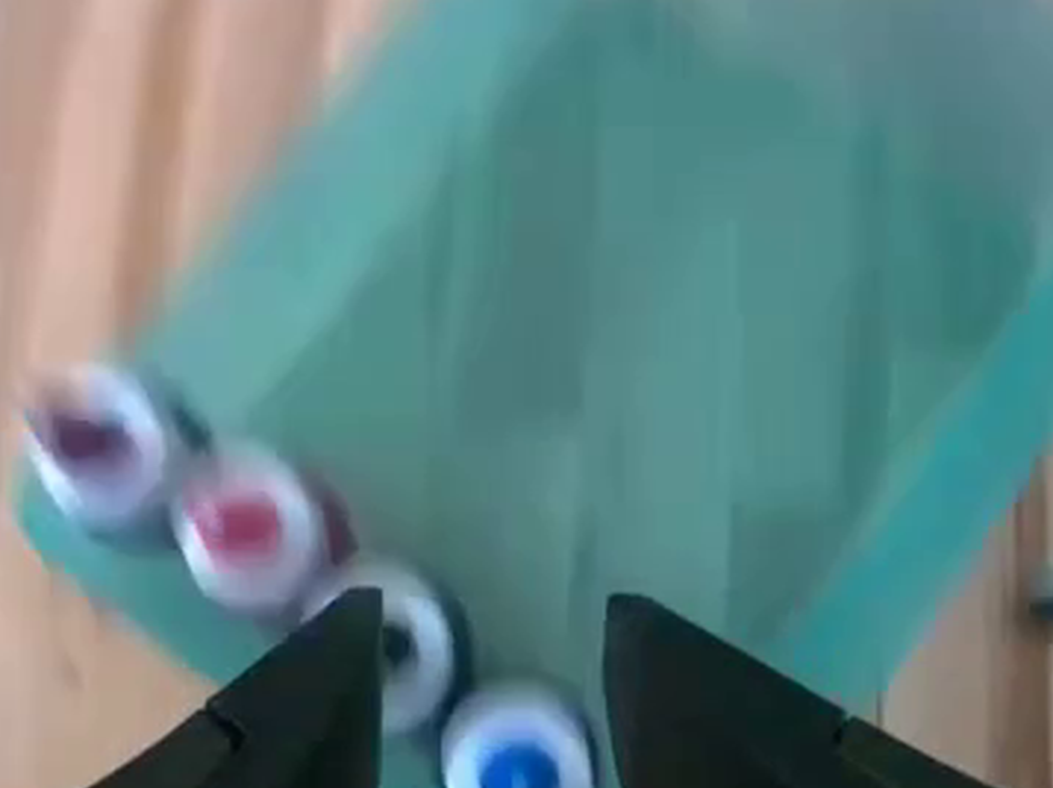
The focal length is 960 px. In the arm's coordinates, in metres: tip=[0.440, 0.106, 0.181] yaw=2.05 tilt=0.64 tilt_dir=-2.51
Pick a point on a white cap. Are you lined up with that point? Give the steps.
White cap: at (422, 677)
Where the gripper would land if lowered straight down: (530, 711)
Offset right in the picture ≈ -0.019 m
Offset up in the picture ≈ 0.002 m
Picture right, in the arm's axes = (cos(yaw), sin(yaw)) = (cos(2.05), sin(2.05)) = (-0.461, 0.887)
Picture up, in the arm's axes = (-sin(yaw), cos(yaw)) = (-0.887, -0.461)
Move = offset right × picture right + offset up × picture up = -0.019 × (-0.461, 0.887) + 0.002 × (-0.887, -0.461) = (0.007, -0.018) m
New position = tip + move = (0.440, 0.106) + (0.007, -0.018) = (0.447, 0.088) m
Length of the move = √(0.007² + (-0.018)²) = 0.019 m
Lined up (within 0.02 m)? 0.019 < 0.02, so yes
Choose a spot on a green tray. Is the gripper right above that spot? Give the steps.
Green tray: at (675, 289)
Where the gripper would land if lowered straight down: (530, 711)
Offset right in the picture ≈ 0.048 m
Offset up in the picture ≈ 0.124 m
Picture right, in the arm's axes = (cos(yaw), sin(yaw)) = (cos(2.05), sin(2.05)) = (-0.461, 0.887)
Picture up, in the arm's axes = (-sin(yaw), cos(yaw)) = (-0.887, -0.461)
Move = offset right × picture right + offset up × picture up = 0.048 × (-0.461, 0.887) + 0.124 × (-0.887, -0.461) = (-0.132, -0.015) m
New position = tip + move = (0.440, 0.106) + (-0.132, -0.015) = (0.308, 0.091) m
Length of the move = √((-0.132)² + (-0.015)²) = 0.133 m
Lined up (within 0.02 m)? 0.133 ≥ 0.02, so no
